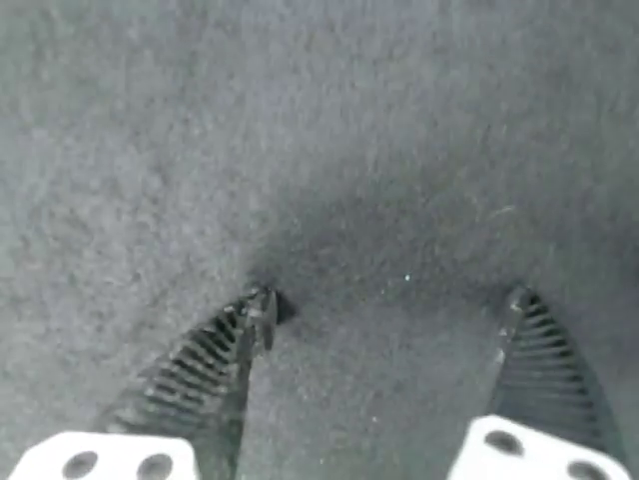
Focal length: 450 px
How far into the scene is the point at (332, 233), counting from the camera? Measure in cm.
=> Looks like 11.1cm.
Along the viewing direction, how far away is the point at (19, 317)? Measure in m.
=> Depth: 0.112m.
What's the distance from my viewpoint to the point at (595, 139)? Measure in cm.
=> About 10.6cm from the camera.
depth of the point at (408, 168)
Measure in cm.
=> It's about 10.6cm away.
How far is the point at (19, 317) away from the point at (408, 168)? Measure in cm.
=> Roughly 10.2cm in a straight line.
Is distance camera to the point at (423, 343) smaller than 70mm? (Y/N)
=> N
